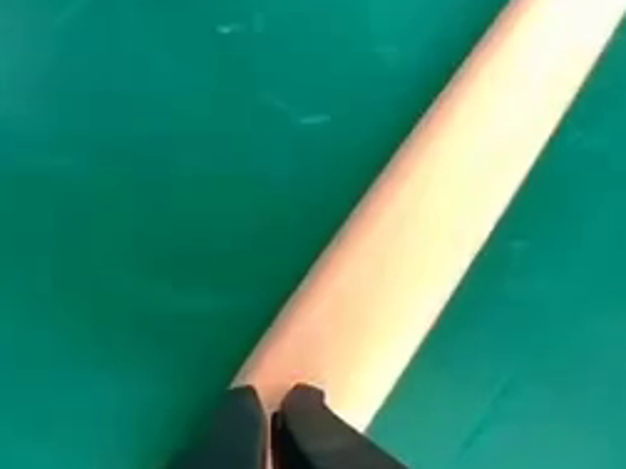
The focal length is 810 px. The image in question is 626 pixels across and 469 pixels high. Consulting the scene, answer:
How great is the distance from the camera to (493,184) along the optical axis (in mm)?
117

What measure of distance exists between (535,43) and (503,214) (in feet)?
0.077

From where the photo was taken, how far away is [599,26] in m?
0.115

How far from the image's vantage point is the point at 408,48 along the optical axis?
0.112 meters

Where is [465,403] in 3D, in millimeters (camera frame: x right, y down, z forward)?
(23, 26, 126)

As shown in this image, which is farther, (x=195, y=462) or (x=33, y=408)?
(x=33, y=408)

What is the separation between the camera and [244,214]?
0.113 meters

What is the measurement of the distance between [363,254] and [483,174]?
0.064ft

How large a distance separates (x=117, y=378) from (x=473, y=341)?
53mm

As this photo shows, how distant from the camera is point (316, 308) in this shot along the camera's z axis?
0.115 meters

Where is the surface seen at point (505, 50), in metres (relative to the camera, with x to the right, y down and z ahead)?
(0.025, -0.024, 0.113)

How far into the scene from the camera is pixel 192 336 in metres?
0.117

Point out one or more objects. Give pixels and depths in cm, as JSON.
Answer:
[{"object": "tan handle", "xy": [460, 150], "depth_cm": 11.4}]

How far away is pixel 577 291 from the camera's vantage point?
0.123 metres

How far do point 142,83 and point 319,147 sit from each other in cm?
2.5

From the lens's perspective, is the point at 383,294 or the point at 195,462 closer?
the point at 195,462

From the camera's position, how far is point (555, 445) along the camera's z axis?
13.0cm
